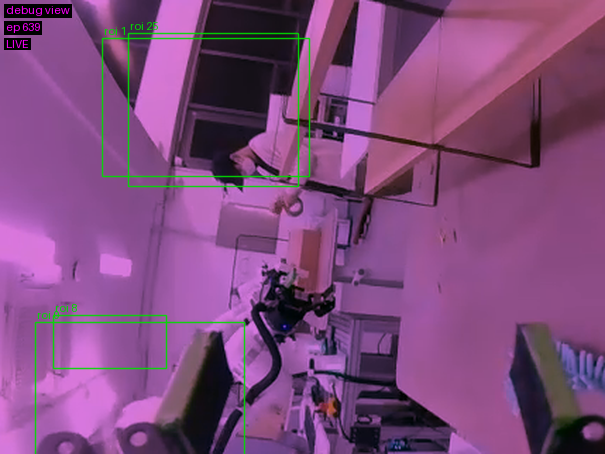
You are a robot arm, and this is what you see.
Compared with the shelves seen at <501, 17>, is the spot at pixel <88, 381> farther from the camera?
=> yes
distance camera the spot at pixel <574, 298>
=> 1.8 feet
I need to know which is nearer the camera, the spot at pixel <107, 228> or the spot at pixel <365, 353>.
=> the spot at pixel <365, 353>
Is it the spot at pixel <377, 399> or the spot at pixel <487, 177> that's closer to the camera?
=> the spot at pixel <487, 177>
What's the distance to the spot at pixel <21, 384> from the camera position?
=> 9.1 feet
